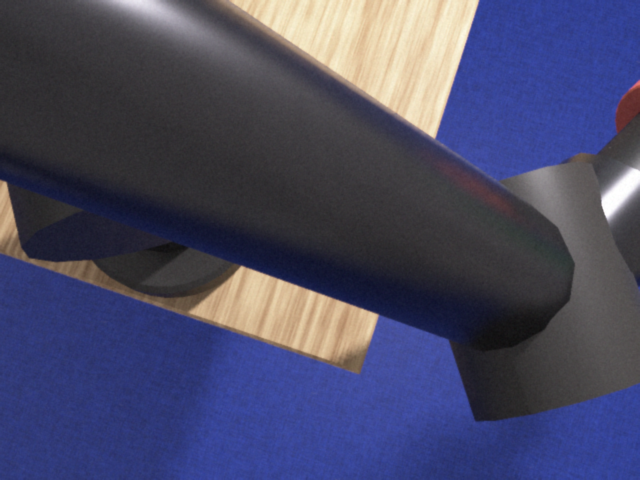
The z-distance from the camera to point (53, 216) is 29.0 centimeters.
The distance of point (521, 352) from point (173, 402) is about 105.5 centimeters.
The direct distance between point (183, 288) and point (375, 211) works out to 26.5 centimeters.
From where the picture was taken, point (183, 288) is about 47.2 centimeters away.
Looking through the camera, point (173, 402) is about 129.3 centimeters away.
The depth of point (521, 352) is 32.6 centimeters.
